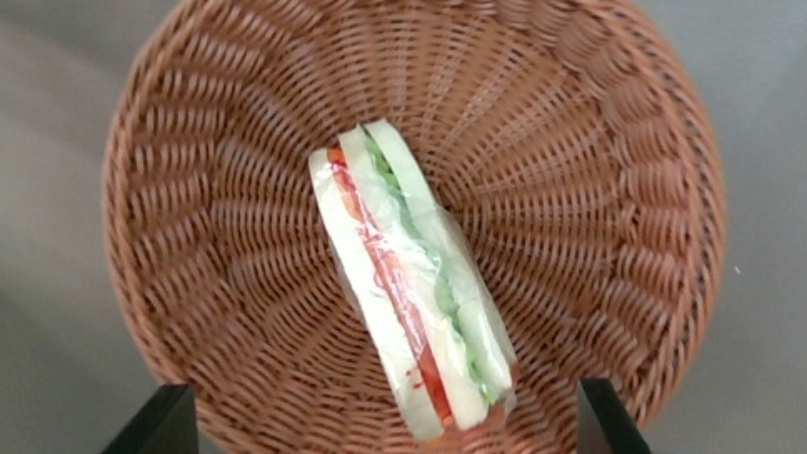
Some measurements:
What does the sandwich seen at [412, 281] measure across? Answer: 5cm
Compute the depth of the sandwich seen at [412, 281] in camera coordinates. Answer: 27cm
